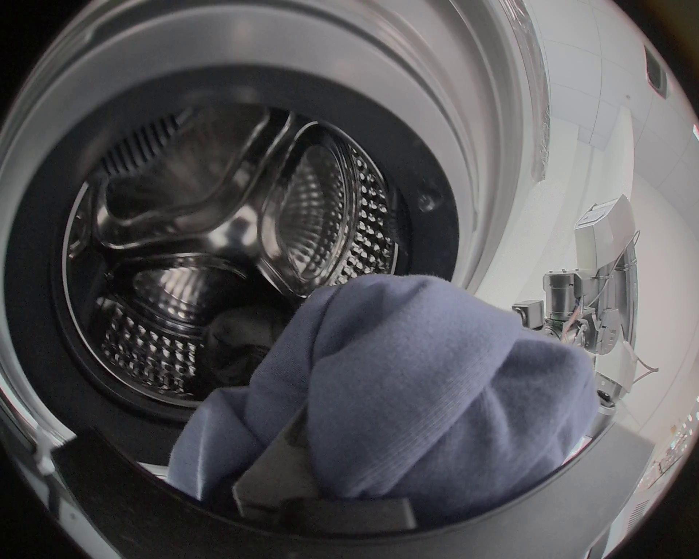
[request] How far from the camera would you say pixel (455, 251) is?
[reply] Looks like 0.115 m.
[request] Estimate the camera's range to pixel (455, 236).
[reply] Roughly 0.104 m from the viewpoint.
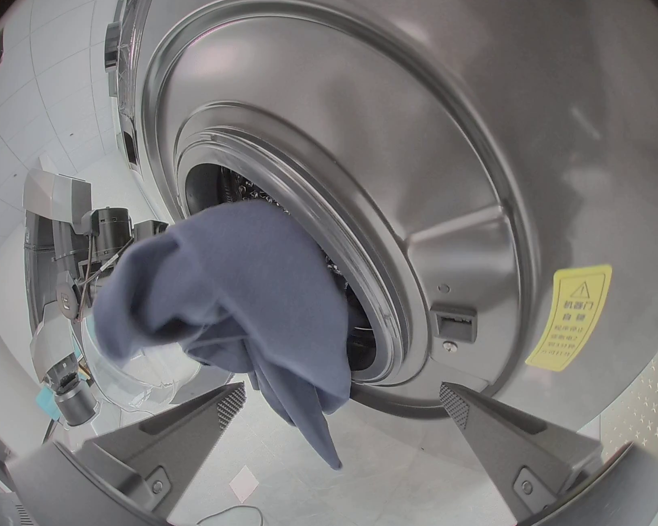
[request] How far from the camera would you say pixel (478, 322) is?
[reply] Looks like 0.076 m.
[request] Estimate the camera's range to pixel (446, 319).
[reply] Roughly 0.091 m from the viewpoint.
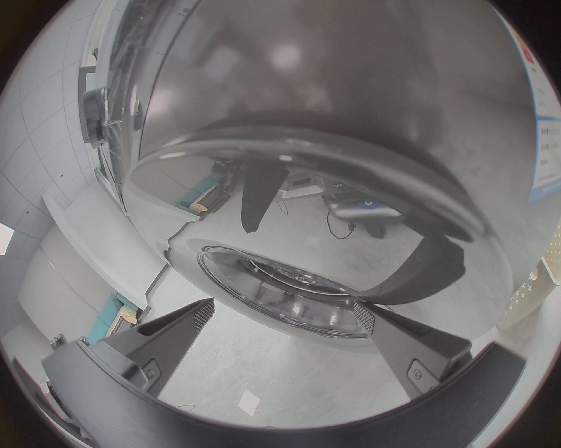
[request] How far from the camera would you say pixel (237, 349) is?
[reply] Looks like 0.666 m.
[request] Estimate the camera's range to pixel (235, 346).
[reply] Roughly 0.677 m from the viewpoint.
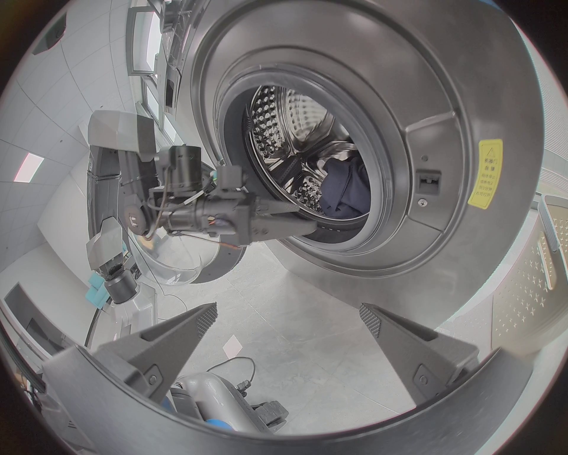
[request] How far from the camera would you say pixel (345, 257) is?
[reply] Looks like 0.278 m.
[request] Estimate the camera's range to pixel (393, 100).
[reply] Roughly 0.075 m from the viewpoint.
